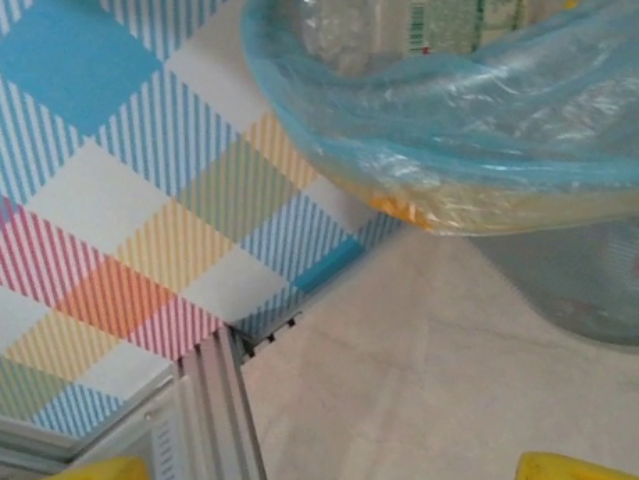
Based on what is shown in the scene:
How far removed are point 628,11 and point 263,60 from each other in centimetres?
14.6

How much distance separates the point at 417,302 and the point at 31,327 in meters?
0.388

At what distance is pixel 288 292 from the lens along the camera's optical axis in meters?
0.624

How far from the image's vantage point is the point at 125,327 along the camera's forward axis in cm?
58.6

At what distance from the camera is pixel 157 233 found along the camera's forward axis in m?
0.521

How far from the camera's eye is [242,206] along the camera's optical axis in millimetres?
530

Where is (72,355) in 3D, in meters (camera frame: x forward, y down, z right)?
(0.590, 0.127, -0.271)

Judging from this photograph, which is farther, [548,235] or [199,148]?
[199,148]

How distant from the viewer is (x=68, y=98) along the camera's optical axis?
0.422m

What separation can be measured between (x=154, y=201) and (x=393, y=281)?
23.1cm

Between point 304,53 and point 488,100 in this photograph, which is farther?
point 304,53

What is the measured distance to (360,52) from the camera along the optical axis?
0.228 m

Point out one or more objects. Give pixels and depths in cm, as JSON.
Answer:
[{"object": "aluminium rail", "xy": [210, 457], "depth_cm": 53.2}]

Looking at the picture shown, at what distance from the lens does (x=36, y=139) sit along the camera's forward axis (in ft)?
1.423

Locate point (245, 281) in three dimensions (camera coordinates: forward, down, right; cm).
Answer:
(59.4, 4.6, -8.1)

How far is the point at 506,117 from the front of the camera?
16.5 centimetres

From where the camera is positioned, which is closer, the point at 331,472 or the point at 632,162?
the point at 632,162

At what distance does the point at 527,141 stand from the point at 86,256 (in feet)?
1.474
